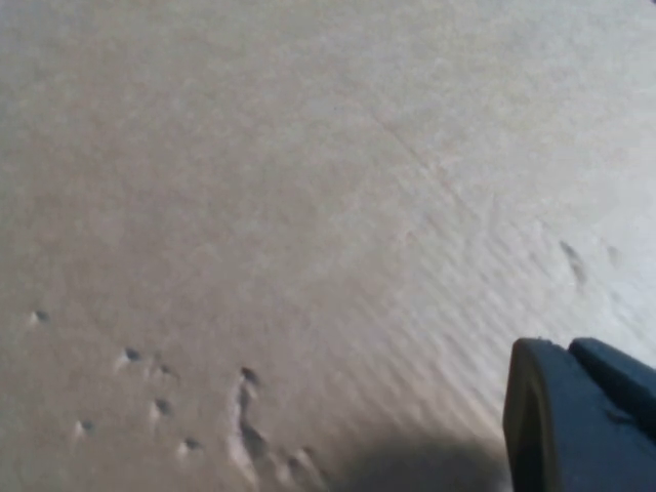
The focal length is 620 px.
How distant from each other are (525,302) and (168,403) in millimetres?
72

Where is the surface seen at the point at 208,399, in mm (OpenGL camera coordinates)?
(-18, -22, -94)

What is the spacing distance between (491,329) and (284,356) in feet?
0.138

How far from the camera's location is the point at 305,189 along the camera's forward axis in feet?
0.403

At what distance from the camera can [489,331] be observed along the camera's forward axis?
119 mm

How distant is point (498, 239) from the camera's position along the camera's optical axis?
0.132 m

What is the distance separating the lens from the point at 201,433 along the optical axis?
92 mm

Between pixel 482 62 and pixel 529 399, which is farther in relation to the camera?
pixel 482 62

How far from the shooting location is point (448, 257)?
12.5 centimetres

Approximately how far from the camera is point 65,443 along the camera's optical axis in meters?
0.087

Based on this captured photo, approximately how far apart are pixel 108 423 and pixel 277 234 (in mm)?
43

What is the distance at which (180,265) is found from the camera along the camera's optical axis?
0.345ft

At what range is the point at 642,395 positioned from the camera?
93 mm

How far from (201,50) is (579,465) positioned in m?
0.108

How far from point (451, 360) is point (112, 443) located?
58 millimetres

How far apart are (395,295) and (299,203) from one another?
0.026m

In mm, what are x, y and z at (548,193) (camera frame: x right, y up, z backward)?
(50, 14, -144)

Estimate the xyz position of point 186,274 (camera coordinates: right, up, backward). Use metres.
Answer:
(-0.024, -0.004, -0.105)

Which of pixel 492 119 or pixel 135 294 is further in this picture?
pixel 492 119

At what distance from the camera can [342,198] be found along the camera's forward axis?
124 millimetres

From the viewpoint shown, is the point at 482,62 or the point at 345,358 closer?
the point at 345,358
